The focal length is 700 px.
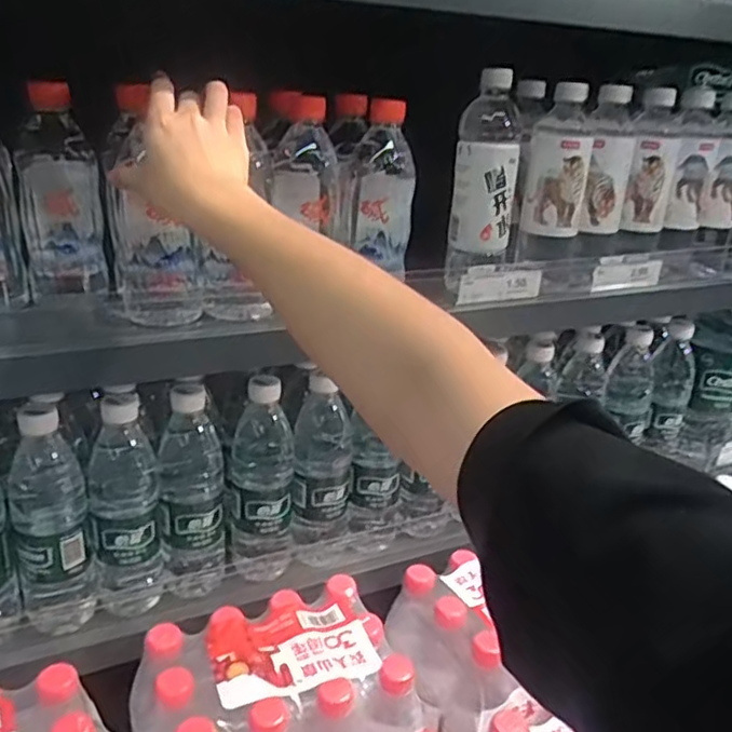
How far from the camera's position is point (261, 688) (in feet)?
1.991

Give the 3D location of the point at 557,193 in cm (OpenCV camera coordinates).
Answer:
(20.1, -18.1, 73.5)

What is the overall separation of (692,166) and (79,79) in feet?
2.124

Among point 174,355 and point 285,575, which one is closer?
point 174,355

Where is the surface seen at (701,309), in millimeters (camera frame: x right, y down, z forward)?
(449, -76, 937)

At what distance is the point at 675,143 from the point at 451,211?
259 millimetres

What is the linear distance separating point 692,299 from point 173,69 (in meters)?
0.691

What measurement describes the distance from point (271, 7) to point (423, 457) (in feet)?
1.656

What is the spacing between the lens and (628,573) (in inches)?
8.74

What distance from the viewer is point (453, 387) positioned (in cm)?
32.1

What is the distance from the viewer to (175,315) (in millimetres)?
632

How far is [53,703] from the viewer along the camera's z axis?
0.603m

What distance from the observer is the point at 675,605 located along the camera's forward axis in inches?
8.22

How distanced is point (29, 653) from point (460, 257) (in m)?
0.574

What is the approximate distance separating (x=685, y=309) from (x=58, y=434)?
0.781 metres

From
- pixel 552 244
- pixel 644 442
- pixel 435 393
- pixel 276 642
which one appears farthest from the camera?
pixel 644 442

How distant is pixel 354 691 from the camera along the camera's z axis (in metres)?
0.624

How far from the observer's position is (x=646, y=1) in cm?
66.3

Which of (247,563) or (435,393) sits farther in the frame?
(247,563)

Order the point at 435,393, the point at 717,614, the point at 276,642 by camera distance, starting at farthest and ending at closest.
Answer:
the point at 276,642
the point at 435,393
the point at 717,614

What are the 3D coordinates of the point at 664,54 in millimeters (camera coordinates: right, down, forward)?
(409, -427, 959)

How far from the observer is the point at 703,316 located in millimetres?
950
